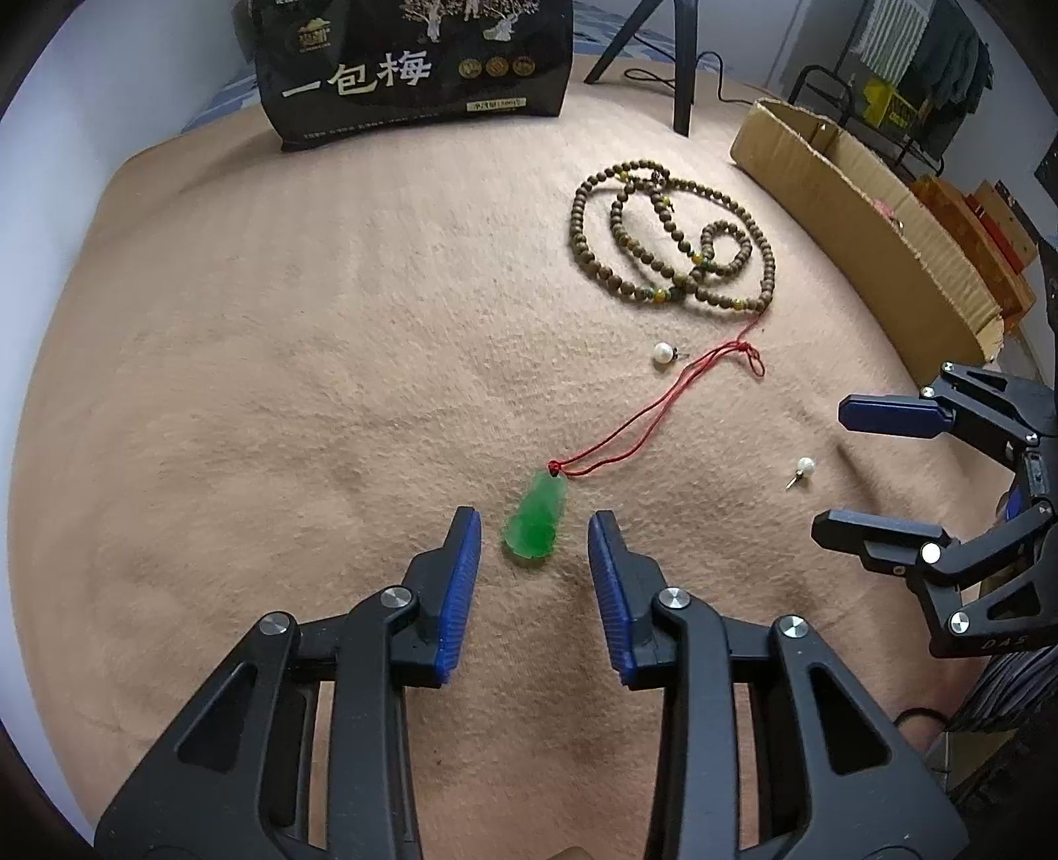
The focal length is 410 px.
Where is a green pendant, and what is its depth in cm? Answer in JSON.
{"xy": [530, 532], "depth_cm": 13.0}
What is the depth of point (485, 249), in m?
0.181
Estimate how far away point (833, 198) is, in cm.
18.6
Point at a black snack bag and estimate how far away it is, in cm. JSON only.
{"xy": [376, 85], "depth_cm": 20.3}
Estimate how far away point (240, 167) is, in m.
0.214
